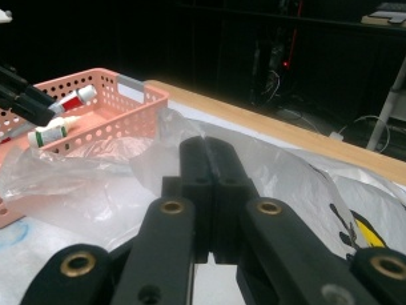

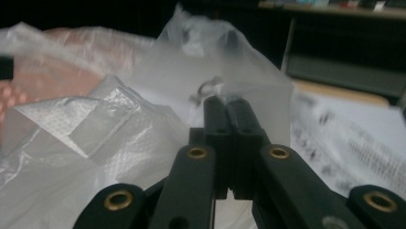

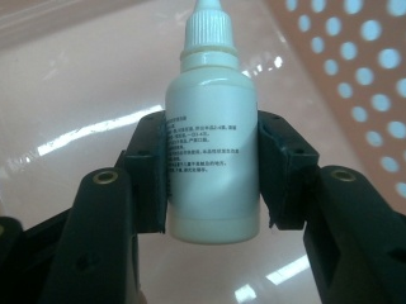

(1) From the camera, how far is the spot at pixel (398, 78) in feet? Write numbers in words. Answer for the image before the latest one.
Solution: five feet
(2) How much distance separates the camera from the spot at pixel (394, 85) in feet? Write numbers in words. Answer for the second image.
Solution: five feet
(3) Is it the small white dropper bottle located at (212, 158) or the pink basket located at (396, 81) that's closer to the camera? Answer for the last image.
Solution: the small white dropper bottle
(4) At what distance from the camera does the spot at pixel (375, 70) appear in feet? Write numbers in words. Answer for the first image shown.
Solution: five feet
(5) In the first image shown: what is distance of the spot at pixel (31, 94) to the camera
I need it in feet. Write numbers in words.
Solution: one foot
